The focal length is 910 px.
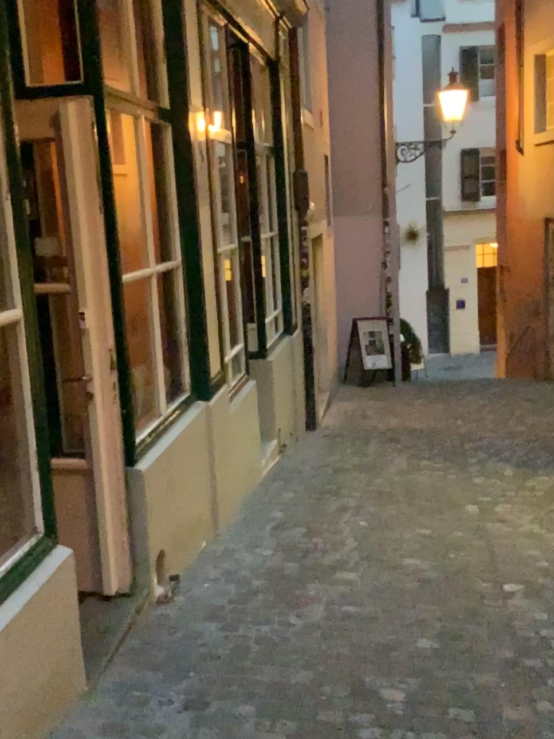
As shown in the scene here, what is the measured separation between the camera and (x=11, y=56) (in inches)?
111

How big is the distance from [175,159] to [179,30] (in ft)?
2.31

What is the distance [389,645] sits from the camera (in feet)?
11.6

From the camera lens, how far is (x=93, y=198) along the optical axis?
3599 millimetres

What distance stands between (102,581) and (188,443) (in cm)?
85

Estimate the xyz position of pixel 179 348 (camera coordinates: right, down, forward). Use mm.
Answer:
(-509, -108, 4711)

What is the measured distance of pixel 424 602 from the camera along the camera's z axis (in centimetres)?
400

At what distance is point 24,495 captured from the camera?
2.94m

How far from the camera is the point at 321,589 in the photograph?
416 cm

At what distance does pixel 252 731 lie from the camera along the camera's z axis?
9.27 ft

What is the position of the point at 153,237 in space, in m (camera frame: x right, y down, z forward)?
(-0.61, -0.65, 4.44)

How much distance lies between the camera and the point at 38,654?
9.04ft

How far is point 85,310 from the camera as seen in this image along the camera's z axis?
11.8 ft

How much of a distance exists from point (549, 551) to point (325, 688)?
1965 millimetres

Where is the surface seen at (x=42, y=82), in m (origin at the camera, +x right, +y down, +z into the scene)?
(-0.85, -1.04, 3.23)
